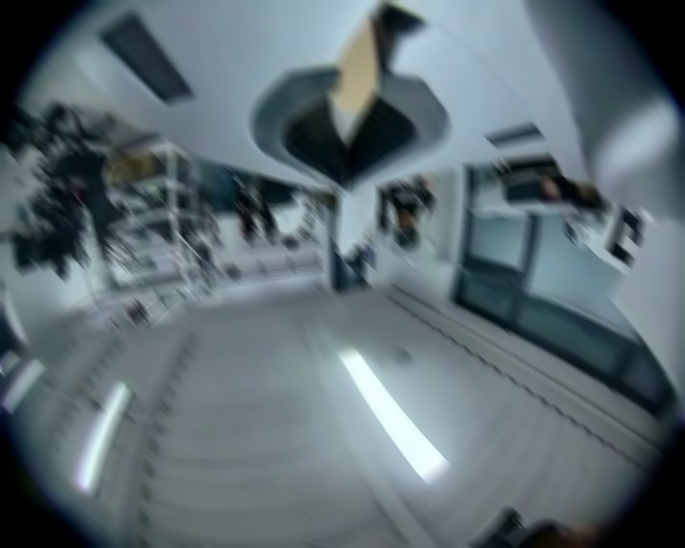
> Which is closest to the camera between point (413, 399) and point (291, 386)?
point (413, 399)
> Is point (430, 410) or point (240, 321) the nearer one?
point (430, 410)
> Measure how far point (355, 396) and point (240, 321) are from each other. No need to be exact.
195 centimetres
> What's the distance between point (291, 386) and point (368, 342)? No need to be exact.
111 centimetres
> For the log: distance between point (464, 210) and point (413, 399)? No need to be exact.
235 centimetres
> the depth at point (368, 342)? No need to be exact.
204 centimetres
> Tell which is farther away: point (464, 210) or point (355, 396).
point (464, 210)
